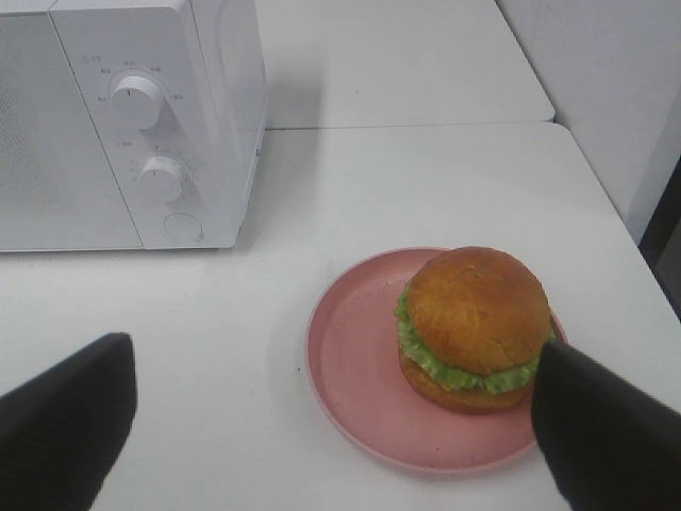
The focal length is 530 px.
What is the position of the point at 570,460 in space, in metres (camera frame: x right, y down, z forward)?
(0.045, 0.044, 0.106)

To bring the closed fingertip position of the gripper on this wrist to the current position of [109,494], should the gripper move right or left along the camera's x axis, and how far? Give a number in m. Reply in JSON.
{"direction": "left", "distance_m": 0.159}

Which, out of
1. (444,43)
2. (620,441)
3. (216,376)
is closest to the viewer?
(620,441)

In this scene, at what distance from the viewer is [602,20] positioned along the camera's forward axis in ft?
1.926

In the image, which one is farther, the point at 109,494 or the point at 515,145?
the point at 515,145

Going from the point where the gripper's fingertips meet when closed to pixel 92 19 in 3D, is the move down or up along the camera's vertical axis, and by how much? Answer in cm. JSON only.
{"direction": "up", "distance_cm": 18.3}

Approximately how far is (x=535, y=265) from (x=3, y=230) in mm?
506

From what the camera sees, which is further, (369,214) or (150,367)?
(369,214)

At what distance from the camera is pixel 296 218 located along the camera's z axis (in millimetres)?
575

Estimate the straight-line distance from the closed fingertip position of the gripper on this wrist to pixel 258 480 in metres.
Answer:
0.291

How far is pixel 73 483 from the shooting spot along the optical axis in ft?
0.308

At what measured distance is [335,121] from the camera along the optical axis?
2.359 ft

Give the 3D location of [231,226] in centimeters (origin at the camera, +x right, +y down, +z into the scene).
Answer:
(-10.4, -1.0, 50.6)

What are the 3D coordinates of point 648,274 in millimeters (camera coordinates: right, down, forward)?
(285, 35, 498)

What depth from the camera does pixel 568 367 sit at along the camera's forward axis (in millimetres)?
107

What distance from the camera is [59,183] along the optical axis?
0.474 meters

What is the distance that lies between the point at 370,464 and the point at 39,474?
325 mm

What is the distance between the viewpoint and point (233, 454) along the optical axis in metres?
0.385

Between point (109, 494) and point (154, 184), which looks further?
point (154, 184)

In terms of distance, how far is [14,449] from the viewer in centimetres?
7.5

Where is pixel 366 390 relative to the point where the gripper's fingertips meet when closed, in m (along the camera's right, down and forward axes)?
(0.020, 0.089, 0.298)

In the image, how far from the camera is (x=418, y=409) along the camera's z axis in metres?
0.405

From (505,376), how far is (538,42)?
0.580m

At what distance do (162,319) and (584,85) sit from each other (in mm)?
541

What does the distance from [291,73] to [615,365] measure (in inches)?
24.00

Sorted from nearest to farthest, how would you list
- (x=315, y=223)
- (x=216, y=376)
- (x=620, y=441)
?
1. (x=620, y=441)
2. (x=216, y=376)
3. (x=315, y=223)

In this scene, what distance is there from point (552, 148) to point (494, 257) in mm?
322
